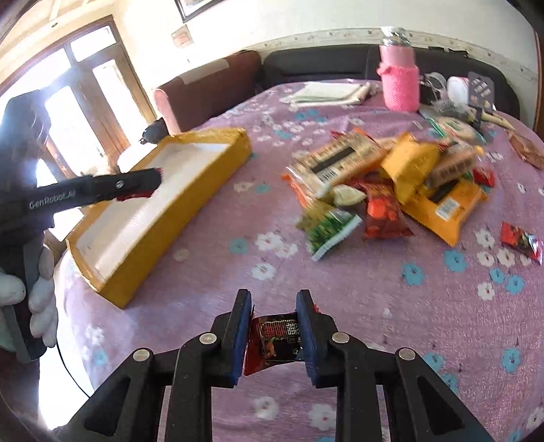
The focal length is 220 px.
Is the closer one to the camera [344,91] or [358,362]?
[358,362]

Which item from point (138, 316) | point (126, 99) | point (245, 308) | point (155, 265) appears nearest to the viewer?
point (245, 308)

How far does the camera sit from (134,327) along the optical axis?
180 mm

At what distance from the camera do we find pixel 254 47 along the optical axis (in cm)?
157.8

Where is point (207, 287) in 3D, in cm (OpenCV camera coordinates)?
(-6.1, 6.3, 19.9)

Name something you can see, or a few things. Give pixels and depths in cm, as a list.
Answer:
- yellow bag (411, 166): 17.2 cm
- green packet (327, 229): 18.2 cm
- long cracker pack (338, 162): 24.0 cm
- dark red snack packet (277, 339): 9.2 cm

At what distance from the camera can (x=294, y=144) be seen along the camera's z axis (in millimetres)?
348

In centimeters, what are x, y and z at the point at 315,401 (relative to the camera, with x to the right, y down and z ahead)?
(2.9, 11.7, 10.9)

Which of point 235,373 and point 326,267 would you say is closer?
point 235,373

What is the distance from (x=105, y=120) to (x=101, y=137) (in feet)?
0.816

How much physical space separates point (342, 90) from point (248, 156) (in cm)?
36.3

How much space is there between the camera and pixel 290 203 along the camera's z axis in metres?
0.253

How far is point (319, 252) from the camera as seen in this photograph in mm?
189

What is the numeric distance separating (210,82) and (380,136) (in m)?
1.470

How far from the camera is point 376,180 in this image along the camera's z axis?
8.33 inches

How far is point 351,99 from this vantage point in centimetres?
42.5

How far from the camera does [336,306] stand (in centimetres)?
15.7

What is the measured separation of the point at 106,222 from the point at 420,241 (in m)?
0.479
